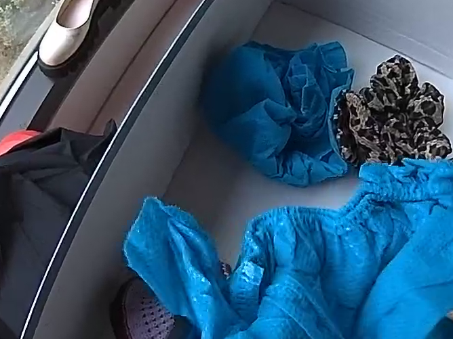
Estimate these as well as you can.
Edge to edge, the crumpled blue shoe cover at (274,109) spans seven centimetres.
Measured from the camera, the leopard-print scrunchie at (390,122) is twenty-four centimetres away.
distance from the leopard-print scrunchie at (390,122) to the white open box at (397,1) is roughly eight centimetres
